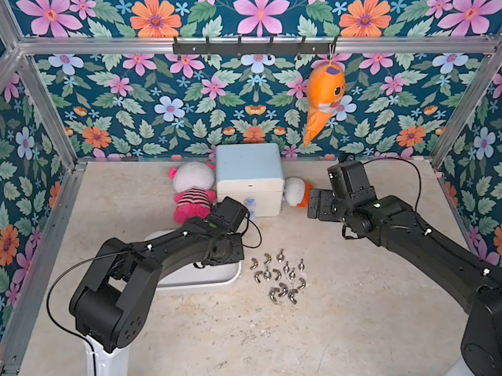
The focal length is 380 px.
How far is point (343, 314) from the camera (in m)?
0.911
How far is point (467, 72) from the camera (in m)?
1.025
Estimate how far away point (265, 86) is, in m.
1.068
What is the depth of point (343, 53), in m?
0.994
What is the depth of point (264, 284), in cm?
95.7
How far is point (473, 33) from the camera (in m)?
0.945
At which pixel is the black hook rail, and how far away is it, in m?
(302, 49), 0.934 m
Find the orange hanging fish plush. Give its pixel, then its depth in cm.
(327, 78), 93.5 cm
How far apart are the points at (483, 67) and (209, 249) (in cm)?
87.3
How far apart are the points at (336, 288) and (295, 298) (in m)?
0.111
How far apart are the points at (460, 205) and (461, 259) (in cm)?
73.5
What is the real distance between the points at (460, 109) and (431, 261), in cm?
74.7
